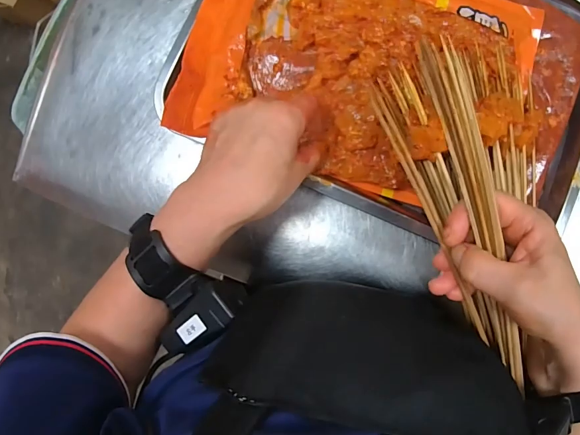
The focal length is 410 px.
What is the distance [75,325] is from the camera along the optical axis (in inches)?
11.18

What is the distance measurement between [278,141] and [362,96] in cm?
9.7

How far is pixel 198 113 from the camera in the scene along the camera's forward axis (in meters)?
0.34

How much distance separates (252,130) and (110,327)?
0.583 ft

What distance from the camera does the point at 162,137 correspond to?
1.300ft

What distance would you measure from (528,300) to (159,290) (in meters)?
0.23

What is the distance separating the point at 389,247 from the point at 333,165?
3.63 inches

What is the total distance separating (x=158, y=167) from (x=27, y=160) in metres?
0.20

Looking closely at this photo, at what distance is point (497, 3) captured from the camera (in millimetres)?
297

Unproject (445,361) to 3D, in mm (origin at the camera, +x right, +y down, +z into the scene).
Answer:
(90, 85, 217)

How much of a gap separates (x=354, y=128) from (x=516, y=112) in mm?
130

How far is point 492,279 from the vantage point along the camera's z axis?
0.683 feet

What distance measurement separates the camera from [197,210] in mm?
266

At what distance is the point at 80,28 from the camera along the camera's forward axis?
40.9cm

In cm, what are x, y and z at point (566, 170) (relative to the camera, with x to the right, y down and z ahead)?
(25.2, -4.5, 31.2)

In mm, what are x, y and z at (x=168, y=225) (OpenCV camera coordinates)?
(-82, 5, 267)

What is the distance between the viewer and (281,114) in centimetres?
27.6

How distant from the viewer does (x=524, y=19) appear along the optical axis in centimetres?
29.7
